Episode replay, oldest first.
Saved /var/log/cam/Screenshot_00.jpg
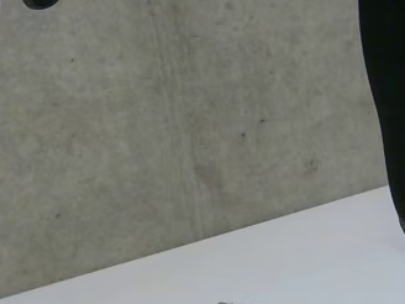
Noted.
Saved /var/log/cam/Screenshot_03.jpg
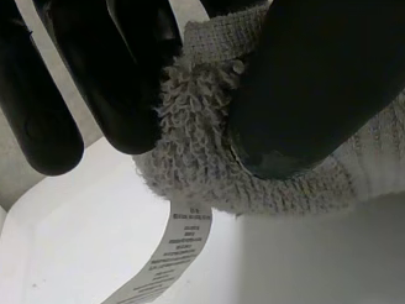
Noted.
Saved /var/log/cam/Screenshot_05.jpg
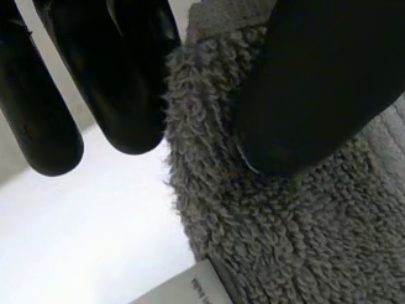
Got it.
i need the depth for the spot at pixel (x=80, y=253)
400 millimetres

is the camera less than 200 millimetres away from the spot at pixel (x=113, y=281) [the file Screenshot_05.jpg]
No

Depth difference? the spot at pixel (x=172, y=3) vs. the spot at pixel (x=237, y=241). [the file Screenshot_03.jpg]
376 millimetres

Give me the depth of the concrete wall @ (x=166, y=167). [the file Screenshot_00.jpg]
752 millimetres

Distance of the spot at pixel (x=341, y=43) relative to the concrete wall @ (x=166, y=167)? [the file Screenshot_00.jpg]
354 millimetres

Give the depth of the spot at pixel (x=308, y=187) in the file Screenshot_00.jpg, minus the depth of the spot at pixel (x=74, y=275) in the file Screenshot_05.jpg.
456 millimetres

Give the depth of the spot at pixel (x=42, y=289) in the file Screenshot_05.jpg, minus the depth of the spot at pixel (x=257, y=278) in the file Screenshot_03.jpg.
101 millimetres

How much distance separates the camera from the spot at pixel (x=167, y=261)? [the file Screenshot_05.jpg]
334 millimetres

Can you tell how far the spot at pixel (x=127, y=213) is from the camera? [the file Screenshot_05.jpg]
418 millimetres

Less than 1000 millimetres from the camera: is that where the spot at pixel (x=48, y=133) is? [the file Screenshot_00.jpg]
Yes

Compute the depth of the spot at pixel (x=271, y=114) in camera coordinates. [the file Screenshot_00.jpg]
789 millimetres

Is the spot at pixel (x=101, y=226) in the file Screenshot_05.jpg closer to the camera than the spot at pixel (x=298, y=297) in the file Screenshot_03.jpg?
No

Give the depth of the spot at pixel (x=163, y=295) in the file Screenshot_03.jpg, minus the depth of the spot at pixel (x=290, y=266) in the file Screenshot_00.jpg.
-329 millimetres

